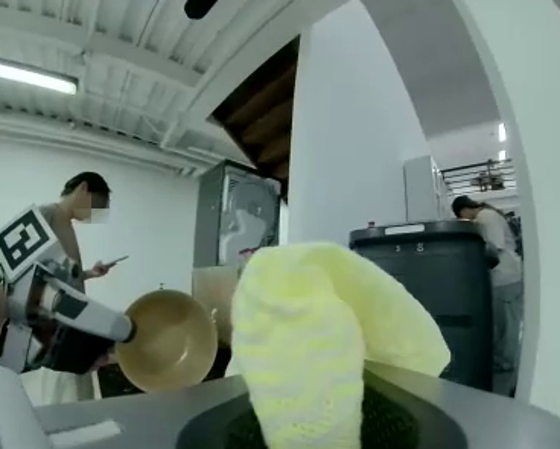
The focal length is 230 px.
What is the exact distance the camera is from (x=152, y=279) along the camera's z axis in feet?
9.250

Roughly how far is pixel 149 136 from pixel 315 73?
2.617 metres

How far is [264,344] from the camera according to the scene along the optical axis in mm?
73

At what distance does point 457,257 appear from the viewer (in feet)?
1.901

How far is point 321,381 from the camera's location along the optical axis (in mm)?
64

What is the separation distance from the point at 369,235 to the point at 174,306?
0.684 meters

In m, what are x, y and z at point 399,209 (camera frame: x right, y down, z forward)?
(0.966, -0.141, 1.710)

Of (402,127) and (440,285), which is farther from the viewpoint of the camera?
(402,127)

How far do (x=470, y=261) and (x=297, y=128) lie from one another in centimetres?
95.1

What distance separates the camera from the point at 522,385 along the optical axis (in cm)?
23.3

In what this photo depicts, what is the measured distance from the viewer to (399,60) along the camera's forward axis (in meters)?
3.417

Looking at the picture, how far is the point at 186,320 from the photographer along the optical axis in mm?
265

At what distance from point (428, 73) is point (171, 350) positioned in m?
5.385

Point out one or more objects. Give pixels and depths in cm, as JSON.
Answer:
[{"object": "bowl", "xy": [166, 338], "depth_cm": 24.5}, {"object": "cloth", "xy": [311, 364], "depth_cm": 6.7}]

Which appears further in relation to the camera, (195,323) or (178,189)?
(178,189)

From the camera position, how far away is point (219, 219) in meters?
1.659

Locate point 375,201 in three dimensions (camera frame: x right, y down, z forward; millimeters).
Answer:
(620, -161, 1428)

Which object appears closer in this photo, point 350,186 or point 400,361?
point 400,361
